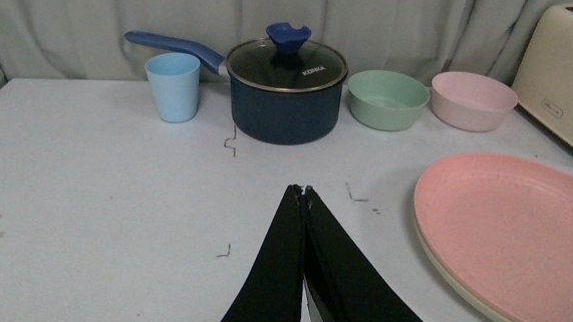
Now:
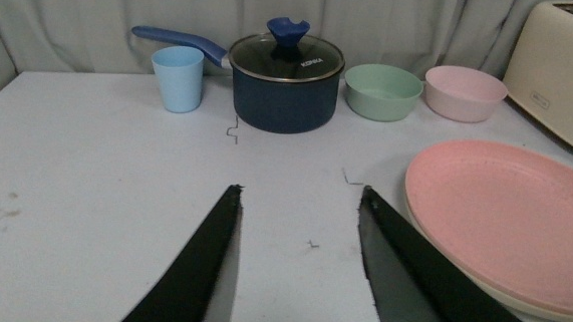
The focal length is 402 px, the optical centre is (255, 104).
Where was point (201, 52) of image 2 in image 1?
[197, 59]
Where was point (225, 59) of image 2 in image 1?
[222, 66]
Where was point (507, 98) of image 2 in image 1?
[517, 106]
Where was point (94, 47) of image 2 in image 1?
[86, 53]
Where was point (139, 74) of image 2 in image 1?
[134, 81]
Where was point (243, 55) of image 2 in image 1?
[241, 63]
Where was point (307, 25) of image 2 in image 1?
[308, 31]
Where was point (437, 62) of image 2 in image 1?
[443, 68]
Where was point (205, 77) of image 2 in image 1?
[202, 84]
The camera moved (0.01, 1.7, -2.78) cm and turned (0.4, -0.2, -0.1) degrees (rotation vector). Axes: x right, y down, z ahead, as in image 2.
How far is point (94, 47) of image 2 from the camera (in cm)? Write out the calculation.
Match in image 1: (86, 53)
Lens distortion: small
With the camera's turn undone = (86, 53) rotated by (-0.4, 0.2, 0.1) degrees = (88, 56)
Shift in y = 56 - 47 = 9 px, too small to triangulate
Depth ≈ 67.2 cm
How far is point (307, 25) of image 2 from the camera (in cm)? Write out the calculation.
Match in image 1: (308, 31)
Lens distortion: small
With the camera's turn undone = (308, 31) rotated by (-0.4, 0.2, 0.1) degrees = (309, 34)
Shift in y = 34 - 25 = 9 px, too small to triangulate
Depth ≈ 56.3 cm
